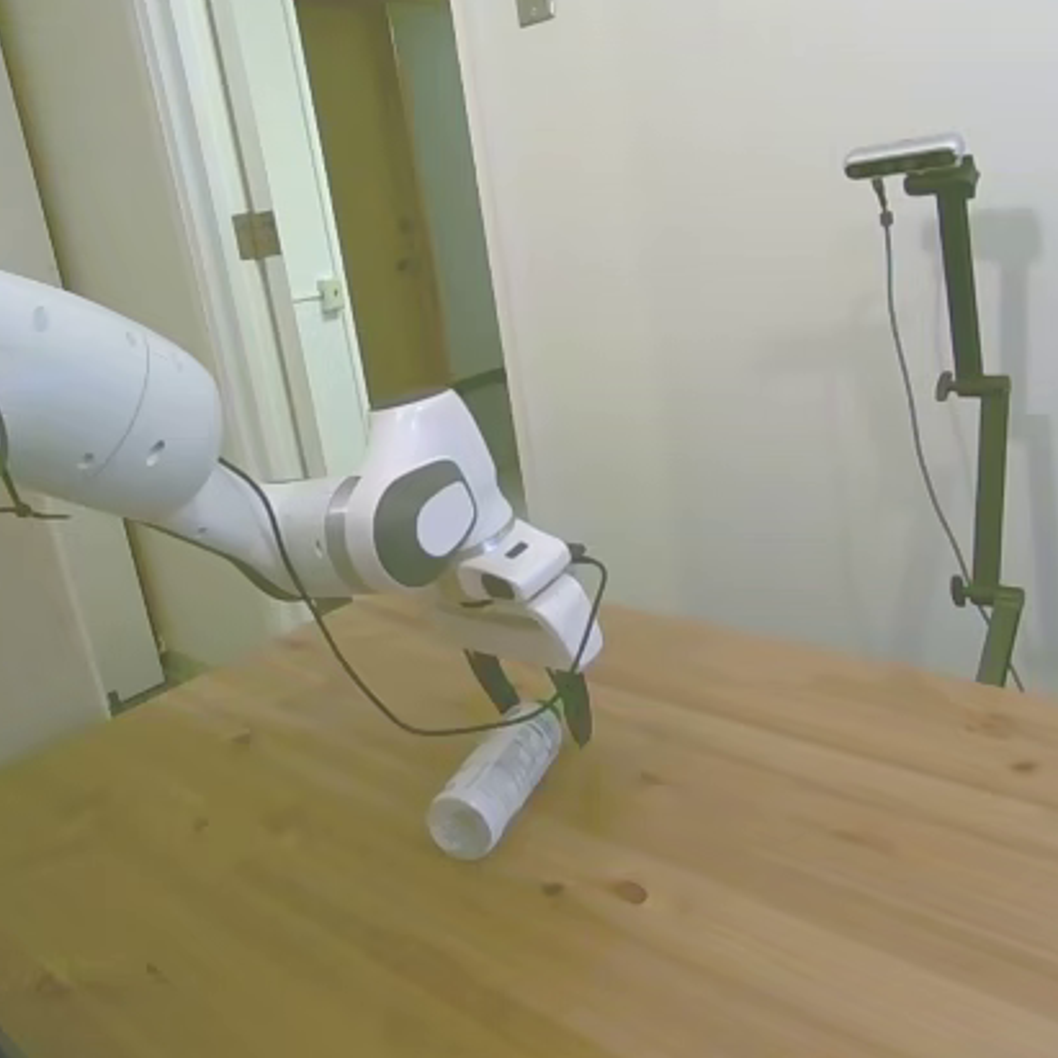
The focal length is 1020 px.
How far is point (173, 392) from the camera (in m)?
0.567
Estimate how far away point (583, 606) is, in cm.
83.5
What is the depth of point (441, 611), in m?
0.935
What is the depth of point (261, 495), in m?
0.779
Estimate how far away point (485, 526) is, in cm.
83.2
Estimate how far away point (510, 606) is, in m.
0.833
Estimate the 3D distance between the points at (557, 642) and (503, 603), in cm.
5.5
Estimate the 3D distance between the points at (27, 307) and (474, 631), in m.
0.498
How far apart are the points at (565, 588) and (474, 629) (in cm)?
12.2
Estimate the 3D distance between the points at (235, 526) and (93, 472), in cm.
20.1
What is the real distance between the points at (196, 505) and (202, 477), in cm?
12.6
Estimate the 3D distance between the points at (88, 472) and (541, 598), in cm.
37.6
